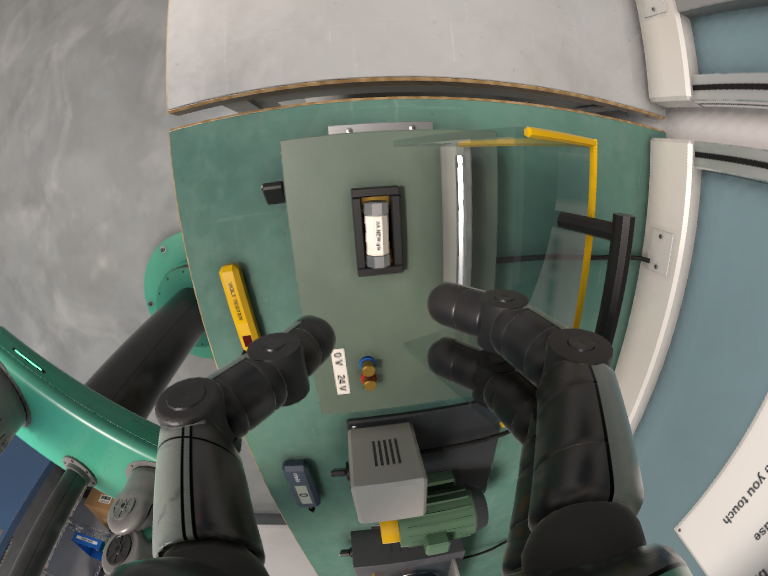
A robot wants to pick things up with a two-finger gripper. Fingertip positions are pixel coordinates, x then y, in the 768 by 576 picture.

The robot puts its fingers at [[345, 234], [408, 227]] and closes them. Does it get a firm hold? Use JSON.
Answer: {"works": true}

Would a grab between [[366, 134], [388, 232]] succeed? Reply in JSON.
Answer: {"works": false, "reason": "finger_hits_object"}

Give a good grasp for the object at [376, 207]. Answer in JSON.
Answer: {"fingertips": [[341, 234], [412, 228]]}

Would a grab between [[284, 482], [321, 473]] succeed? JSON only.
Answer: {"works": true}

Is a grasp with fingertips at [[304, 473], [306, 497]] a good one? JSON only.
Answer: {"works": false, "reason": "too_narrow"}

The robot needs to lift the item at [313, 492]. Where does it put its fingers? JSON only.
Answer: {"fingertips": [[279, 480], [326, 477]]}

